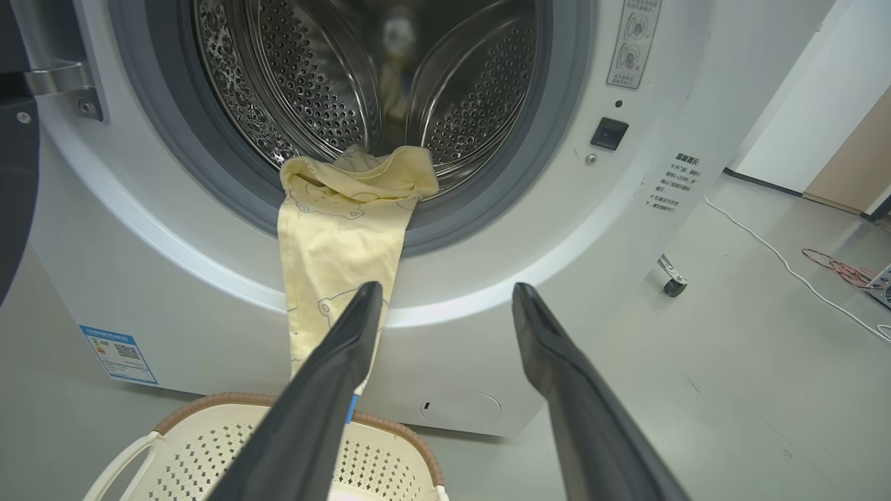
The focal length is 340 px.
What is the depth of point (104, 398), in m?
0.416
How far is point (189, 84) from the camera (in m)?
0.274
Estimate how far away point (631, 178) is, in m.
0.275
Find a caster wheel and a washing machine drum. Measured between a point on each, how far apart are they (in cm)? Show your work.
Caster wheel: at (672, 287), depth ≈ 95.2 cm
Washing machine drum: at (323, 65), depth ≈ 54.9 cm
Gap across the image ≈ 93.1 cm
Depth gap = 95.2 − 54.9 = 40.3 cm
Distance = √(gap across the image² + depth gap²) = √(93.1² + 40.3²) = 101.4 cm
